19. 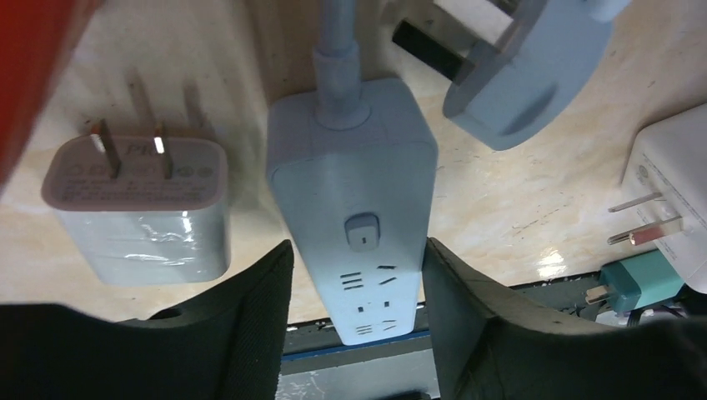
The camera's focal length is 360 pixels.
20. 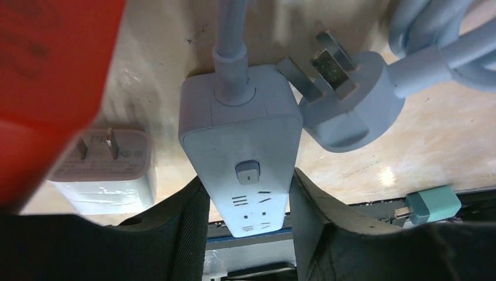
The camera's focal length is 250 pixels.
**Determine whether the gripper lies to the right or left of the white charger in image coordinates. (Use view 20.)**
right

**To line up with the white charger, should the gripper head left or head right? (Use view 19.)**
left

